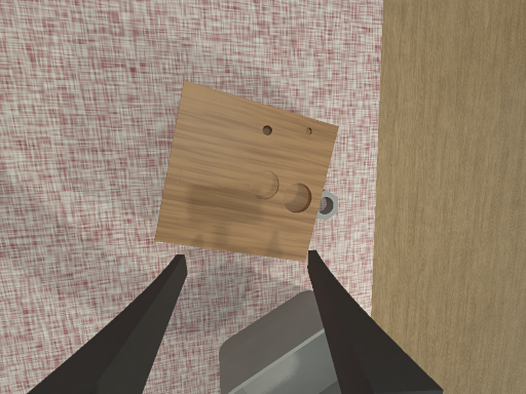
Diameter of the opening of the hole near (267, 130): 0.4 inches
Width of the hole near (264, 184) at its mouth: 1.3 inches
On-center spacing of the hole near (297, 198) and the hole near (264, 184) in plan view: 1.7 inches
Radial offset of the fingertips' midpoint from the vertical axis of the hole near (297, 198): 3.2 inches
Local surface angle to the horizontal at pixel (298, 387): 0 degrees
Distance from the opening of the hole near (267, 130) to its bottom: 0.4 inches
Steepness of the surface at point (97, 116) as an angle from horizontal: 0 degrees
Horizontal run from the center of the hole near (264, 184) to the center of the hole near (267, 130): 2.4 inches
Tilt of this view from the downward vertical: 15 degrees
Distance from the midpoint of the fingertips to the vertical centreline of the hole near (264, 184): 2.1 inches
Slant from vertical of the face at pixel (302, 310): 0 degrees
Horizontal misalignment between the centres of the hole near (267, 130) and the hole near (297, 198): 3.4 inches
